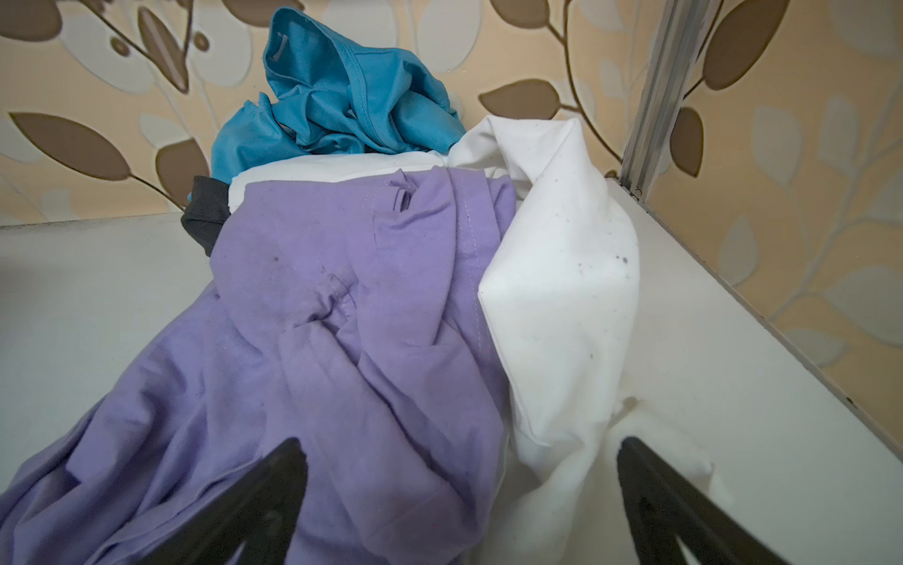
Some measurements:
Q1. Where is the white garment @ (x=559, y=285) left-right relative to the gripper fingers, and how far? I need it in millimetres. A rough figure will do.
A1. 44 mm right

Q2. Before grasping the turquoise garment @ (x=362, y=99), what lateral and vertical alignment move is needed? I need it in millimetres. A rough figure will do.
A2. 84 mm left, 92 mm up

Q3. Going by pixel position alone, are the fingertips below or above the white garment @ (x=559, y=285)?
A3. below

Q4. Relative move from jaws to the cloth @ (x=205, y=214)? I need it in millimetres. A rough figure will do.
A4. 210 mm left, 10 mm up, 199 mm forward

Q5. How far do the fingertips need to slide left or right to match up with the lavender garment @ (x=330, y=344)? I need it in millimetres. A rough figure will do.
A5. 61 mm left

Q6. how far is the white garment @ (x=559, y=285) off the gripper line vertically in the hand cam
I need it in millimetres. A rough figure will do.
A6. 24 mm up

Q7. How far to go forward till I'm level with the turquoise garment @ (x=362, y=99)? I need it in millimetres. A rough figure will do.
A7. 263 mm

